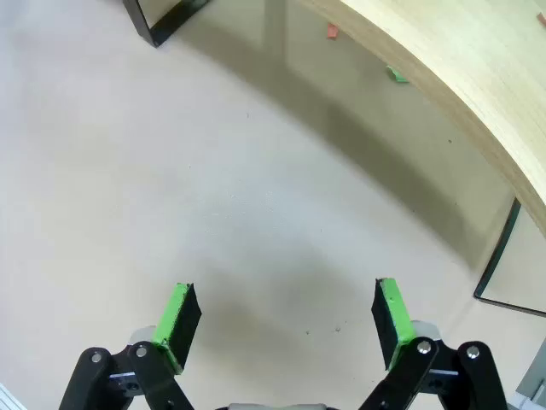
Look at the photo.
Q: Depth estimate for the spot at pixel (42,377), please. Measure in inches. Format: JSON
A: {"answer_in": 8.4}
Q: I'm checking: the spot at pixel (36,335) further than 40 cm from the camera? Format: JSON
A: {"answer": false}
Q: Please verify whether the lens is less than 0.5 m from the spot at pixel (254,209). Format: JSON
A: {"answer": true}
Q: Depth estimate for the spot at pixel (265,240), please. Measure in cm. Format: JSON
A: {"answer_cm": 24.2}
